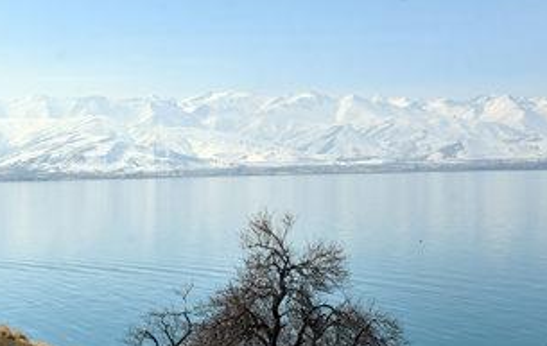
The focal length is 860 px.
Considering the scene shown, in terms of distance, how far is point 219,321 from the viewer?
89.4ft

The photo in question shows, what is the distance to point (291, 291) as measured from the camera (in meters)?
27.5

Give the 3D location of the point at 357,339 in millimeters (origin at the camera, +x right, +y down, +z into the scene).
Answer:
(2592, 5181, 26683)

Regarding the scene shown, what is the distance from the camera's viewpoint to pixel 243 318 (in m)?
27.0

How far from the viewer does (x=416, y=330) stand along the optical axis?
79080 mm

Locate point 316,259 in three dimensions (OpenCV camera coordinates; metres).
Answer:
(1.41, 2.88, 28.71)

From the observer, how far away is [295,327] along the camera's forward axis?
27732 millimetres

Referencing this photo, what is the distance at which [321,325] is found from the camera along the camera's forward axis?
27.0 m

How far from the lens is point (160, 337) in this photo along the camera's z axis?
6836 cm

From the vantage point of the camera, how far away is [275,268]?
28.2 meters

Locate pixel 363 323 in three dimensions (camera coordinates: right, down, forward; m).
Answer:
(2.79, 4.74, 27.06)

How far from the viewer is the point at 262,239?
3141 centimetres
